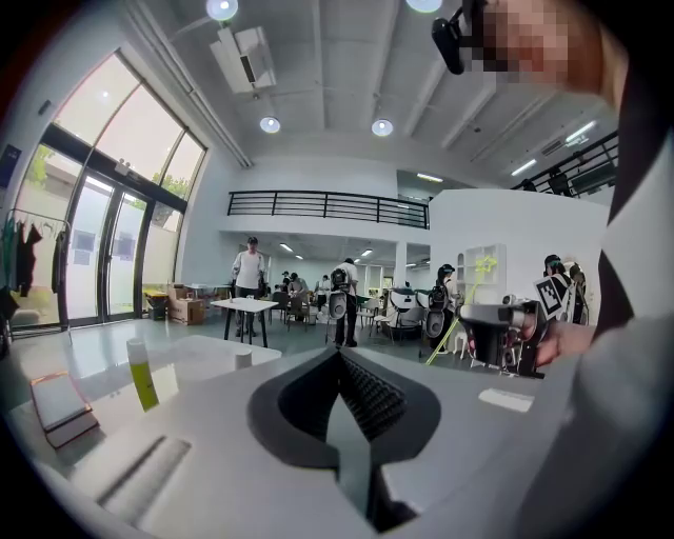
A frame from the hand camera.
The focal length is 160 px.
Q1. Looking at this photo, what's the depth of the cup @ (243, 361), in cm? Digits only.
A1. 55.6

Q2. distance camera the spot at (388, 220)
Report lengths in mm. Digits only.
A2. 4354

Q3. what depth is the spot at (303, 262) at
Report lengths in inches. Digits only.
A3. 273.9

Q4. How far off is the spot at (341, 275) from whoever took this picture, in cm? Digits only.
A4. 249.7

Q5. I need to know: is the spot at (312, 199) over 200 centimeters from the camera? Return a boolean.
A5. True

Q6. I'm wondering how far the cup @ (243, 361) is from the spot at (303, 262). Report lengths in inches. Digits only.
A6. 257.0

